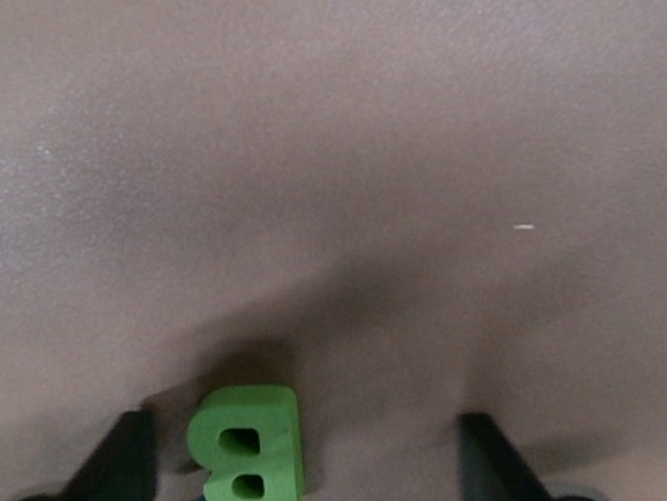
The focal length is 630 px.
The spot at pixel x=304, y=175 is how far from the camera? The camera is 13.2 centimetres from the spot at pixel x=304, y=175.
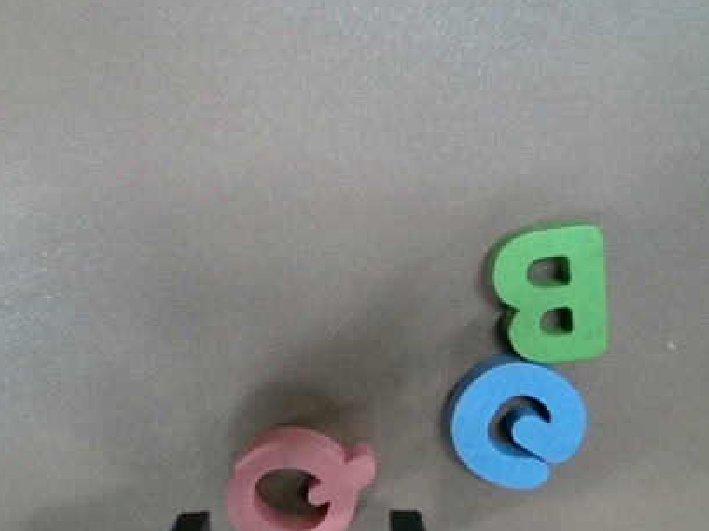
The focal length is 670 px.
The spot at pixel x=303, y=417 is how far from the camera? The camera is 16.5 centimetres from the spot at pixel x=303, y=417.
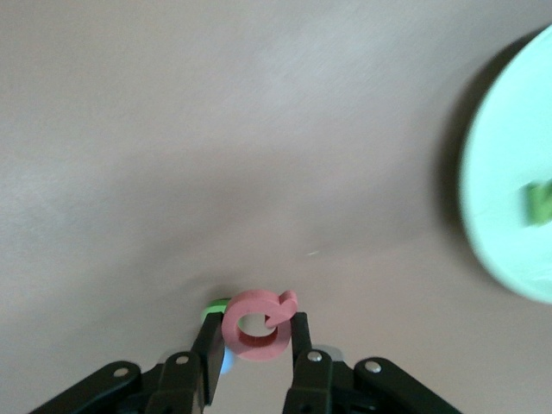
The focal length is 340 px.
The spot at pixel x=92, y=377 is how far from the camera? The camera is 10.6 centimetres from the spot at pixel x=92, y=377.
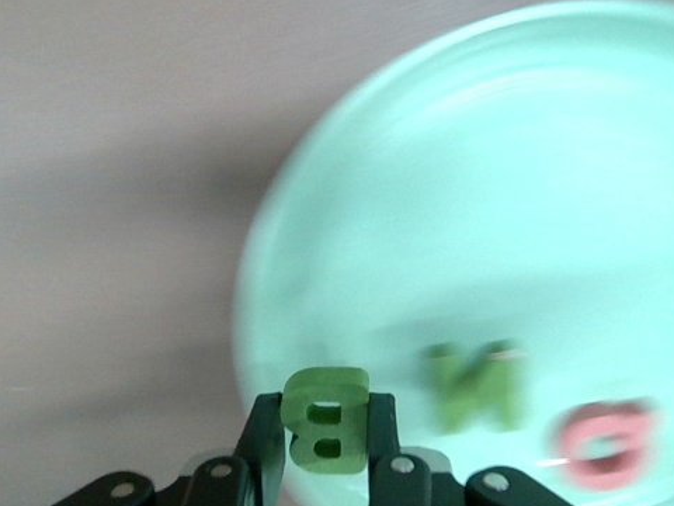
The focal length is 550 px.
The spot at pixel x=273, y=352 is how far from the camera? The camera is 17.6 centimetres from the spot at pixel x=273, y=352.
